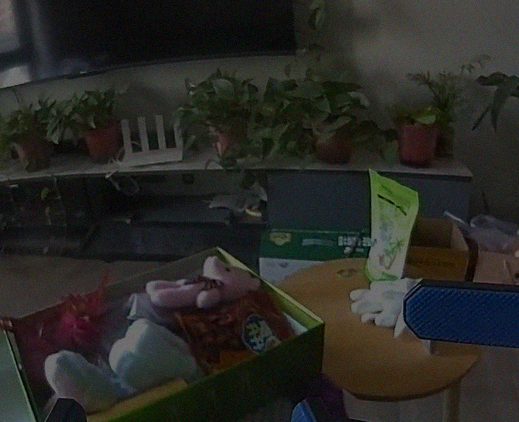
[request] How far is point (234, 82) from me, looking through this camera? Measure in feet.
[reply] 4.9 feet.
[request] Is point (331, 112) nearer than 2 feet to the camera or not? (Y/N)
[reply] N.
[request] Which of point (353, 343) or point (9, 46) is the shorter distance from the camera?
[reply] Point (353, 343).
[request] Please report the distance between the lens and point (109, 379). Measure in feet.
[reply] 1.2 feet.
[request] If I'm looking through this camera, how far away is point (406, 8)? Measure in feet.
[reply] 4.8 feet.
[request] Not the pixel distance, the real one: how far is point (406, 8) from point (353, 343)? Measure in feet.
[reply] 4.2 feet.
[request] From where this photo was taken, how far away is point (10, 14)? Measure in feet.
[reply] 5.4 feet.
